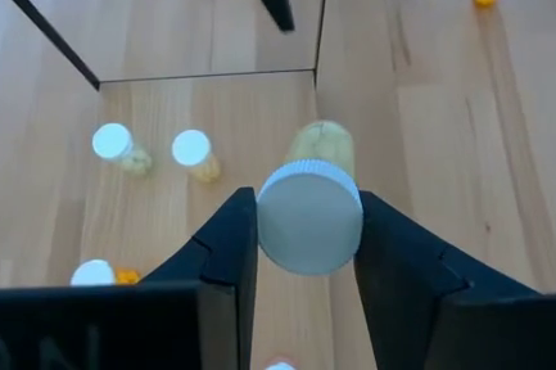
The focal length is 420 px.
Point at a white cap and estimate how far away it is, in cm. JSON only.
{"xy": [311, 210], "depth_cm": 9.7}
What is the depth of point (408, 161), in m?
0.393
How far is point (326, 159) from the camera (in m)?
0.140
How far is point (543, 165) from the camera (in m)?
0.385
